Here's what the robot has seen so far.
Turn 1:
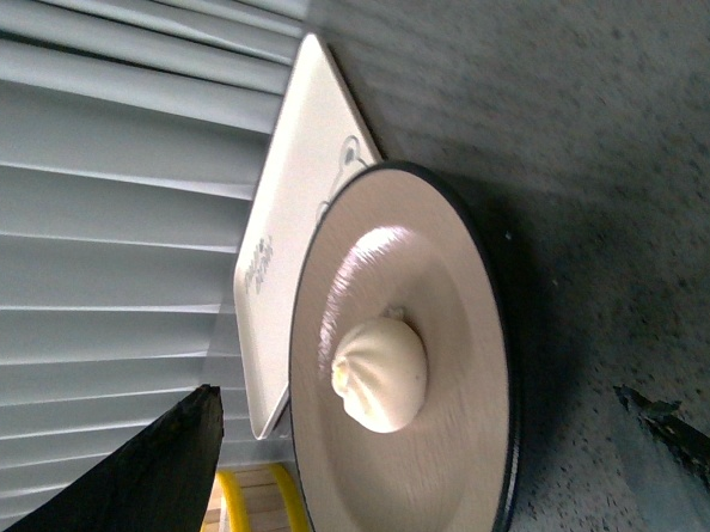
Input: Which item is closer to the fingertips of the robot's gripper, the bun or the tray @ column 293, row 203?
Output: the bun
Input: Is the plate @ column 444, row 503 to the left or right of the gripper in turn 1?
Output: right
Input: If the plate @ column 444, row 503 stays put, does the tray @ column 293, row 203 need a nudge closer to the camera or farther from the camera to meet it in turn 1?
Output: closer
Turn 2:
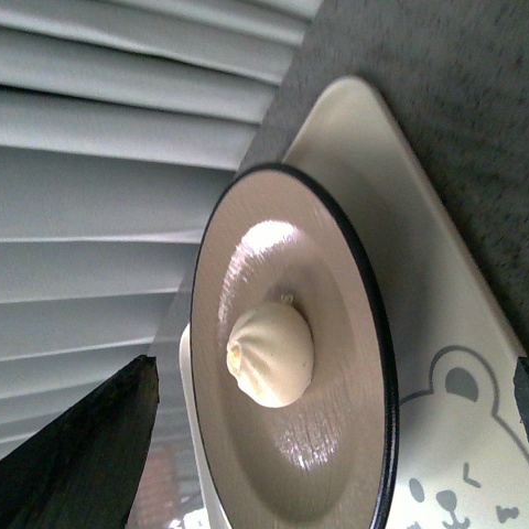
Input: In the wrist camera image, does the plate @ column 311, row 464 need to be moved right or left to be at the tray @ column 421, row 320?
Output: right
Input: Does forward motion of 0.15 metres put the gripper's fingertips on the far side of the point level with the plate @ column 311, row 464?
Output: yes
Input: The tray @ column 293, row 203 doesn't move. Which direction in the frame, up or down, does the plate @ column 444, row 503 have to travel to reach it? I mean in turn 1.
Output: up
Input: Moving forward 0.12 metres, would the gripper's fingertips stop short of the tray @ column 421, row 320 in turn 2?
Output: no
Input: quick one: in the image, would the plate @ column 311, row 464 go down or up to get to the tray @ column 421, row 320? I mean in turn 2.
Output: up
